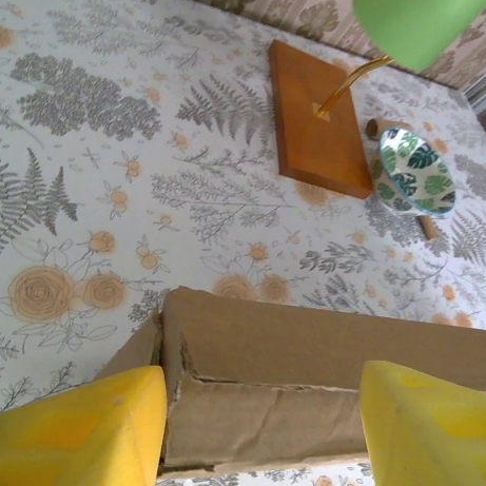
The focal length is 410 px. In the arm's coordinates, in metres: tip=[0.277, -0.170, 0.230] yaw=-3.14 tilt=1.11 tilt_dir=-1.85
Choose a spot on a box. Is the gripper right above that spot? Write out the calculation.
Box: pixel (264, 375)
Going straight down, the gripper lands at: (94, 458)
Offset right in the picture ≈ 0.013 m
Offset up in the picture ≈ 0.009 m
Picture right, in the arm's axes = (cos(yaw), sin(yaw)) = (cos(-3.14), sin(-3.14)) = (-1.000, -0.002)
Picture up, in the arm's axes = (-sin(yaw), cos(yaw)) = (0.002, -1.000)
Move = offset right * picture right + offset up * picture up = 0.013 * (-1.000, -0.002) + 0.009 * (0.002, -1.000) = (-0.013, -0.009) m
New position = tip + move = (0.277, -0.170) + (-0.013, -0.009) = (0.264, -0.179) m
Distance to move = sqrt((-0.013)^2 + (-0.009)^2) = 0.016 m
Lined up (within 0.02 m)? 0.016 < 0.02, so yes
